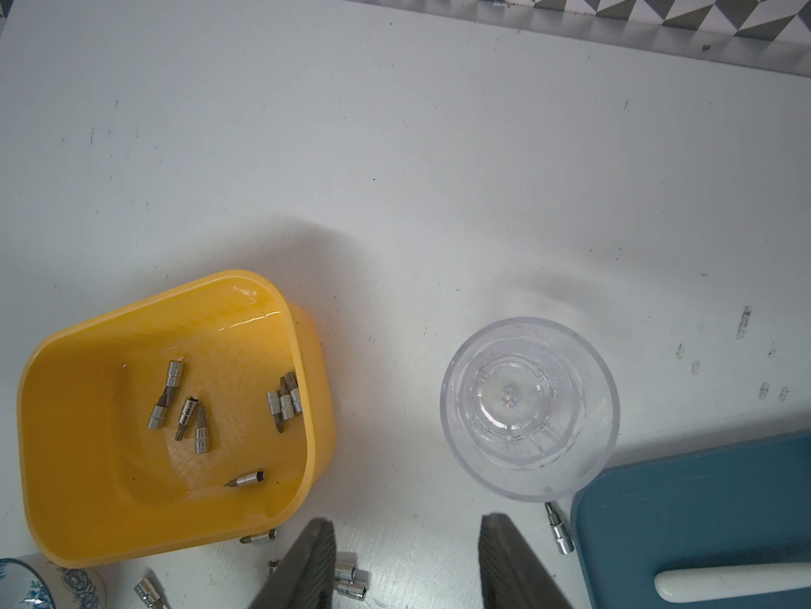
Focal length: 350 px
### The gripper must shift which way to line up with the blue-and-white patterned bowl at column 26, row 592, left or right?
Left

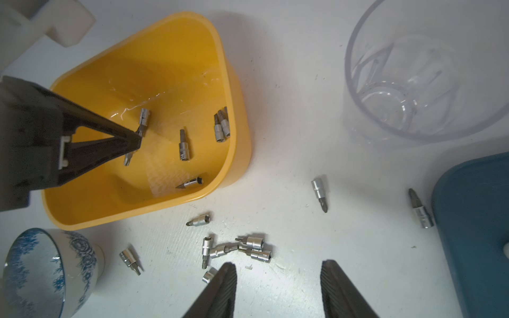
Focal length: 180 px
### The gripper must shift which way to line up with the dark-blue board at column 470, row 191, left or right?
Right

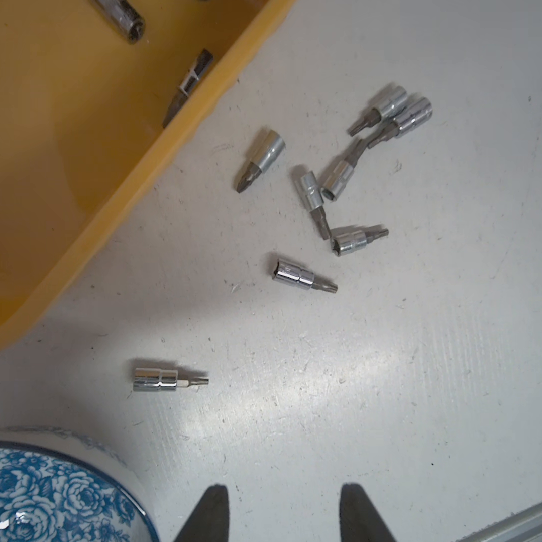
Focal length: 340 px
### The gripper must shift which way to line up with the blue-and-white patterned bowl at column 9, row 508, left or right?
Left

